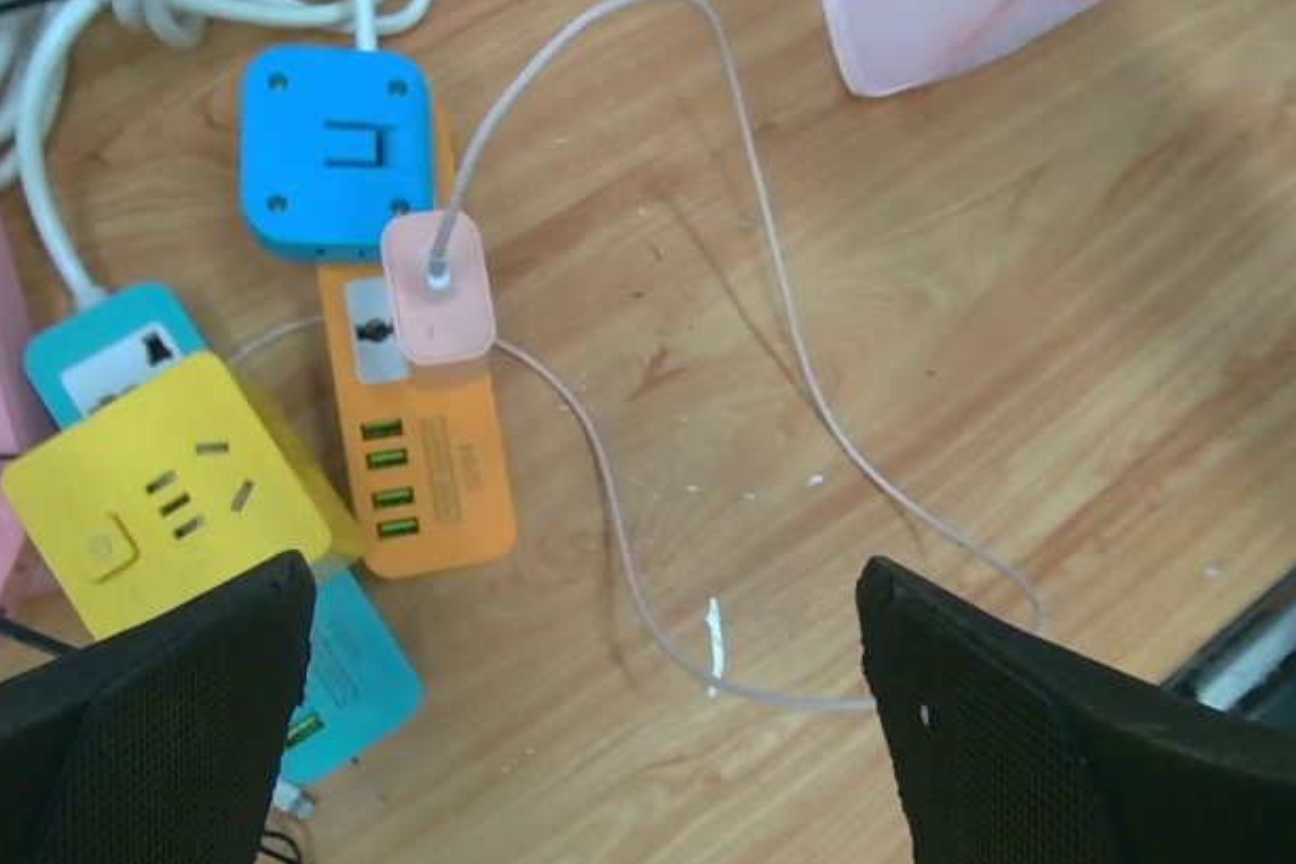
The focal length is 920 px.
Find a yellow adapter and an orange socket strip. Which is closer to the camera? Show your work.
Yellow adapter: pixel (174, 489), depth ~ 21.5 cm
Orange socket strip: pixel (415, 421), depth ~ 28.7 cm
Compare the depths: 21.5 < 28.7
Answer: yellow adapter
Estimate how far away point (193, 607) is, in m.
0.12
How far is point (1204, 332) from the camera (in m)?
0.37
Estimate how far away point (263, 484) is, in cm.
21.7
